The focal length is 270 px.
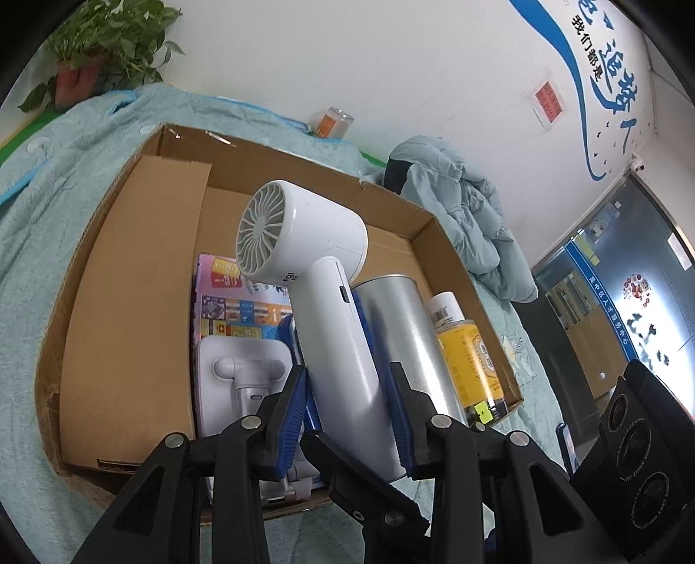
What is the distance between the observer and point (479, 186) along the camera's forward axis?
548 mm

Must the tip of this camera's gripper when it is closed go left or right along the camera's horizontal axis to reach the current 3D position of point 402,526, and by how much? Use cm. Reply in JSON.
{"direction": "right", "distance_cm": 2.1}

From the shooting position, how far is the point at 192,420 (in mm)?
112

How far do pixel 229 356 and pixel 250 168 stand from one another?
0.260 metres

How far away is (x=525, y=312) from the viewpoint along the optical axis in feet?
7.452

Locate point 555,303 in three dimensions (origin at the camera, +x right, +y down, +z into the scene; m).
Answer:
(1.997, 0.029, 2.003)

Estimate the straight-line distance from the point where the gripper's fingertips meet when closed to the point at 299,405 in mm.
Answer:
33

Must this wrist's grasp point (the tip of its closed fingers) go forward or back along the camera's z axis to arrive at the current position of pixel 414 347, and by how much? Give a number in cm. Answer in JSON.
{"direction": "forward", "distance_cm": 8.1}

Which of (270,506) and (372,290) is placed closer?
(270,506)

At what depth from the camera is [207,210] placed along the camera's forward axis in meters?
0.281

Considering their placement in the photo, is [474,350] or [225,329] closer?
[225,329]

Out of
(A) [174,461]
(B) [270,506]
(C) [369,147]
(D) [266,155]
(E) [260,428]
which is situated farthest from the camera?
(C) [369,147]

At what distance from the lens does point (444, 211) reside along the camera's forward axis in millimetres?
517

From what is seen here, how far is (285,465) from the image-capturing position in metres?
0.072

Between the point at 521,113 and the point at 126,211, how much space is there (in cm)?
139.6

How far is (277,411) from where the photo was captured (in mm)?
89

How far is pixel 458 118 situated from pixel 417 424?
1.126 m

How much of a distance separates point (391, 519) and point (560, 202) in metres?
2.218

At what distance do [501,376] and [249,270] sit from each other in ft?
1.139

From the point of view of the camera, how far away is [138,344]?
0.113 meters

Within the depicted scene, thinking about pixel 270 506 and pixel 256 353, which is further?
pixel 256 353

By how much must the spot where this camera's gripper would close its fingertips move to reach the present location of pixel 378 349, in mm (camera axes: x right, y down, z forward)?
(25, 5, 84)

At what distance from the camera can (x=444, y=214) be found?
1.687ft

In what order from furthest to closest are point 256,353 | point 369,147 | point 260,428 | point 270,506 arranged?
point 369,147 > point 256,353 > point 270,506 > point 260,428

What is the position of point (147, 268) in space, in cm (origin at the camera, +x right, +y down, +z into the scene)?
(-13.0, -2.1, 13.8)

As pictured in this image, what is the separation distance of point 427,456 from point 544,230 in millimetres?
2331

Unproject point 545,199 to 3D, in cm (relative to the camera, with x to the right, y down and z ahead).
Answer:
(134.7, -68.9, 135.6)
